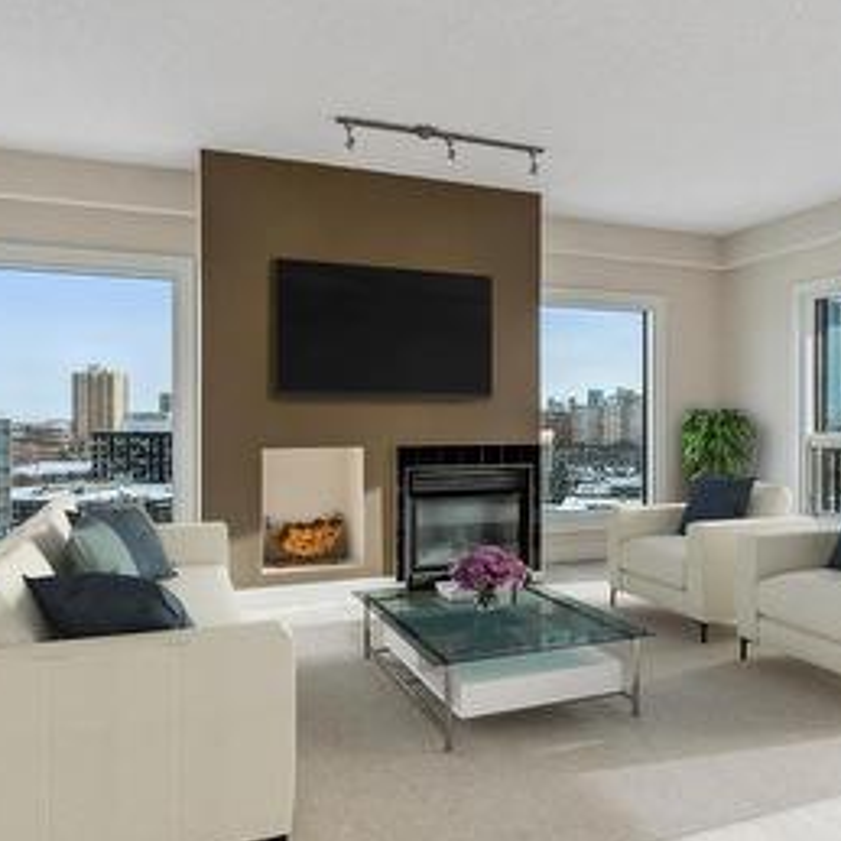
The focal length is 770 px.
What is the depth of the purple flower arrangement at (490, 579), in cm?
345.3
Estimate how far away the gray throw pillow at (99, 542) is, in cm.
281.3
